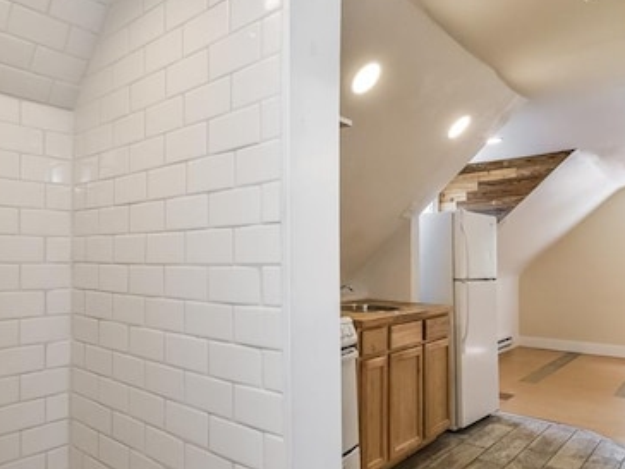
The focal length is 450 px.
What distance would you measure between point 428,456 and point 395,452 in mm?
433

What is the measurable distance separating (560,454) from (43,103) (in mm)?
3712

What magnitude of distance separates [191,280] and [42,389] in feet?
2.93

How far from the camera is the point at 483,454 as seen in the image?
3.22 m

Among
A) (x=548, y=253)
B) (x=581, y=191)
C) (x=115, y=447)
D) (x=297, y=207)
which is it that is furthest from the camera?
(x=548, y=253)

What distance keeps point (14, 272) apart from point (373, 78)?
1.88 metres

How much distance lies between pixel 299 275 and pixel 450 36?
191 cm

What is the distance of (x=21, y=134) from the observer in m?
1.59

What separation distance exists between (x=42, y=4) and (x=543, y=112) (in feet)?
11.4

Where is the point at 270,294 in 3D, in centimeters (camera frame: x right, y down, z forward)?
(-11, 15, 111)

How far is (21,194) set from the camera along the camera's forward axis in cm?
158

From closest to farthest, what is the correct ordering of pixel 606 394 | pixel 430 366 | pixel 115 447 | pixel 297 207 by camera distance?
pixel 297 207 → pixel 115 447 → pixel 430 366 → pixel 606 394

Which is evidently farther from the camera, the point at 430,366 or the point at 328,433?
the point at 430,366

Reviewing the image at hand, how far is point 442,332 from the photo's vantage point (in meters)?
3.48

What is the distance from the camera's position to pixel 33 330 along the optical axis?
157 centimetres

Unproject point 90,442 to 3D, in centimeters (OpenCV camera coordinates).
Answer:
(-85, 79, 156)

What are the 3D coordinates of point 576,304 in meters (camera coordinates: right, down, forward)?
(3.48, 0.99, 6.94)

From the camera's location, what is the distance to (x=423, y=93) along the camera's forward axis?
2745 mm

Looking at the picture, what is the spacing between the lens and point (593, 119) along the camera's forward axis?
4.04m

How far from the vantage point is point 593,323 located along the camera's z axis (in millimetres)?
6810

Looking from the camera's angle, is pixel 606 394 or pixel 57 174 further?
pixel 606 394

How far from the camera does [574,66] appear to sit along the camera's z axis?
3.00m
